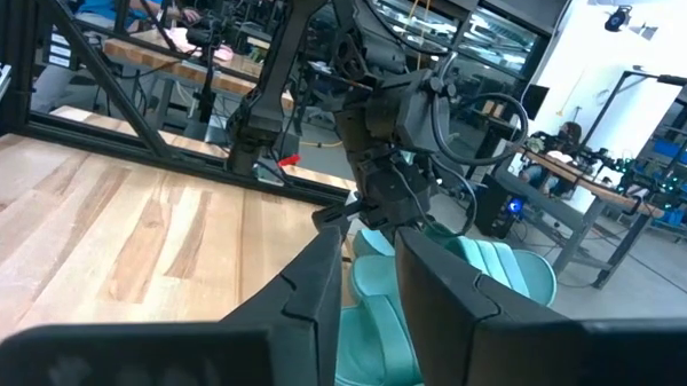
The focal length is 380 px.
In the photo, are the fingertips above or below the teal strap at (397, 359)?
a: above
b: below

a

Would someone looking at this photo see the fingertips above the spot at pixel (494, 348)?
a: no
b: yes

b

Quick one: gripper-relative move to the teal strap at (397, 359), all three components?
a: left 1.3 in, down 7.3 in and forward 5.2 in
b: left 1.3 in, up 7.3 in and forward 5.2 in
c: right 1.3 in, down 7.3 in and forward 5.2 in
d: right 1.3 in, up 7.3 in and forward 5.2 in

c

